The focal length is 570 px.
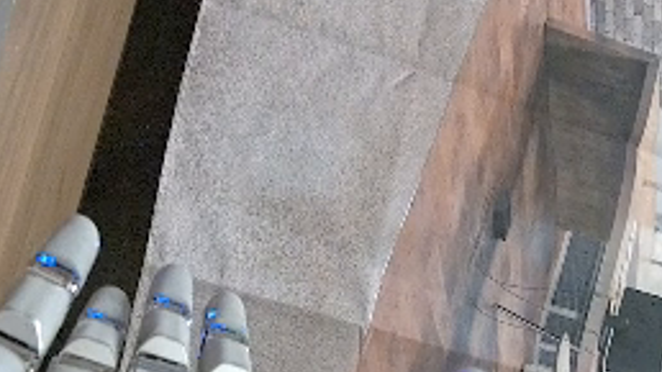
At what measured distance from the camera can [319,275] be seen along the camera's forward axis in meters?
0.480

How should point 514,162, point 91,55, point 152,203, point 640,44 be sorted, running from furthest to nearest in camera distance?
point 640,44
point 514,162
point 152,203
point 91,55

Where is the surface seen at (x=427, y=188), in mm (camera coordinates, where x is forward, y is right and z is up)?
(524, 82, -5)

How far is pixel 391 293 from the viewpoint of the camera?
0.494 m

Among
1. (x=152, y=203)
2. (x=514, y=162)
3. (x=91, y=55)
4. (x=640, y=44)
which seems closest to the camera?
(x=91, y=55)

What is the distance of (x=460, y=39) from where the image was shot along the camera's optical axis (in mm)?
564

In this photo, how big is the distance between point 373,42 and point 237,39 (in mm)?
121

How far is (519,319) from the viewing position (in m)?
0.522

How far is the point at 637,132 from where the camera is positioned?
59.4 cm

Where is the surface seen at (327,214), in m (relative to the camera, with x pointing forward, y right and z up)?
(0.494, -0.005, -0.024)

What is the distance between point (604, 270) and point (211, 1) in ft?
1.366

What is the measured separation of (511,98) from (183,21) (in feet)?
0.992

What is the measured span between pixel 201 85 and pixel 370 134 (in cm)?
15.1

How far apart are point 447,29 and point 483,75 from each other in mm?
50

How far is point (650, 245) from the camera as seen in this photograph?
572 millimetres

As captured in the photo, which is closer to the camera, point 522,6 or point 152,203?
point 152,203

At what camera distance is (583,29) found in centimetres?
60.1

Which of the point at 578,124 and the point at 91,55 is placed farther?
the point at 578,124

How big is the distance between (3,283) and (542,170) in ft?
1.508

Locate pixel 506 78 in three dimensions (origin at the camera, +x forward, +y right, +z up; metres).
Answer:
(0.569, 0.155, 0.085)

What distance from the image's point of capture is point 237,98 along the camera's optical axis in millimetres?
495

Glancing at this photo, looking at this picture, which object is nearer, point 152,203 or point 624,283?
point 152,203

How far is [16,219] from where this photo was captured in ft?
1.071
